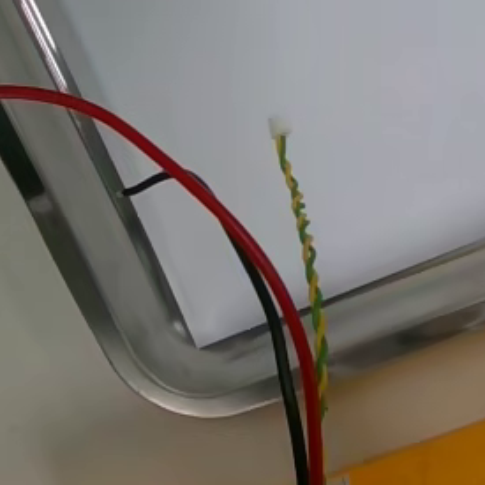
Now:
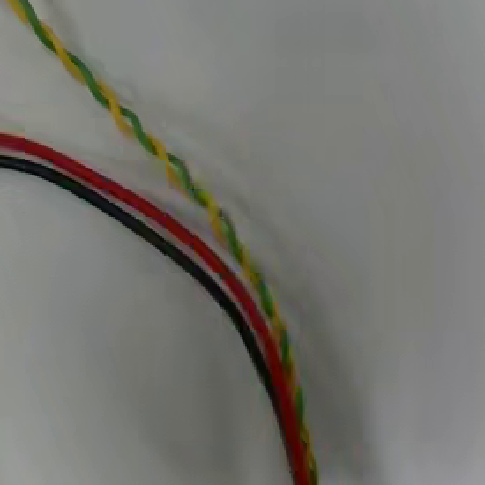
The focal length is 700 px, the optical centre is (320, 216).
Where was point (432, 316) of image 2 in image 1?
out of view
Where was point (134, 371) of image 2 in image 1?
[151, 16]
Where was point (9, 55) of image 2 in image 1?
out of view
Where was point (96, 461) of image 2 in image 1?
[142, 65]
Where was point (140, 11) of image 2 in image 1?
out of view
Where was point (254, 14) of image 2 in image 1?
out of view
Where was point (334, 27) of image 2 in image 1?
out of view
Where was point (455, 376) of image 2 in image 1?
out of view
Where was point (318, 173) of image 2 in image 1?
out of view
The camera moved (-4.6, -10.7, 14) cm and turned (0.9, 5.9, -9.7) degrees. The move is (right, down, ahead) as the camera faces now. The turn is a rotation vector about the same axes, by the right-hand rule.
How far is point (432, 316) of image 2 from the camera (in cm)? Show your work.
In image 1: out of view, so can't triangulate
Estimated depth ≈ 10.9 cm
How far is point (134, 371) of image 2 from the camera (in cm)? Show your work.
In image 1: (151, 16)
Lens distortion: small
Corrected for the turn = (151, 16) rotated by (-0.9, -5.9, 9.7) degrees = (110, -10)
Shift in y = -10 − 371 = -381 px
Pixels from centre = -10 − 216 = -226 px
Depth = (focal length × move down − pixels from centre × move ahead) / shift = (700 × (-10.7) − (-226) × 14) / (-381) = (-7490 − (-3164)) / (-381) = -4326 / (-381) = 11.4 cm
